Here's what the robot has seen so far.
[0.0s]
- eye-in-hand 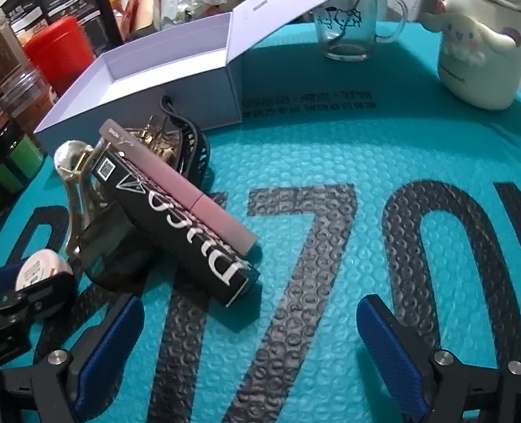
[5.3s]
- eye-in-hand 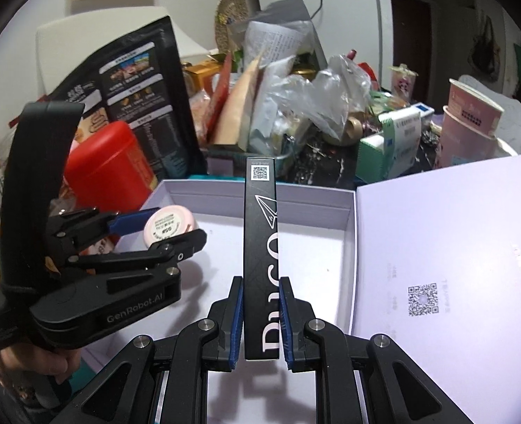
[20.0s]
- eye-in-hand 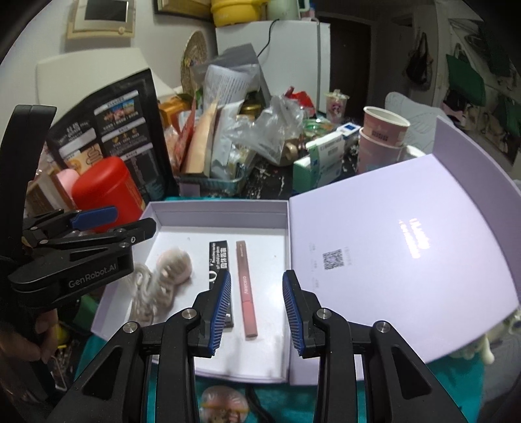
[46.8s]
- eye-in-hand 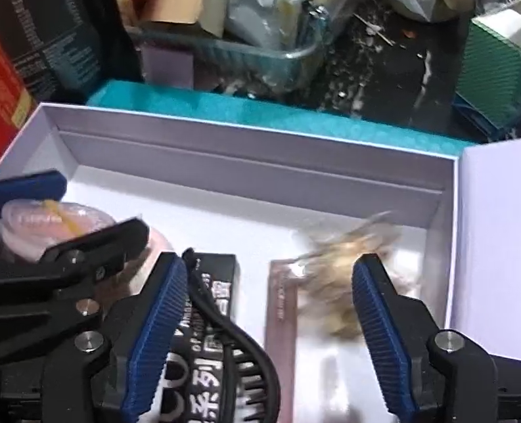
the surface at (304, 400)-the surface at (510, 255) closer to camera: The surface at (510, 255).
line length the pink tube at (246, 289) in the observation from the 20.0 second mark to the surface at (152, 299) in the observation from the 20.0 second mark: 0.12 metres.
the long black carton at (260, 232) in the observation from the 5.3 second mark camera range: 0.11 metres.
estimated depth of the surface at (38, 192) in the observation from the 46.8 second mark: 0.18 metres.
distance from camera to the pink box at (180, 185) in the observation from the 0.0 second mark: 0.16 metres.
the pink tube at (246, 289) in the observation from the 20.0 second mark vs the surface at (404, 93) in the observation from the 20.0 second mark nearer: The pink tube at (246, 289) in the observation from the 20.0 second mark.
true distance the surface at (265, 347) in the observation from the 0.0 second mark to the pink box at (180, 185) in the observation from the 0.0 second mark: 0.10 metres.
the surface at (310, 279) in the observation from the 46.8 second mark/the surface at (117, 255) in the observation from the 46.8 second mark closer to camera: The surface at (117, 255) in the observation from the 46.8 second mark.
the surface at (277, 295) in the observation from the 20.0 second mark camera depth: 0.23 metres.
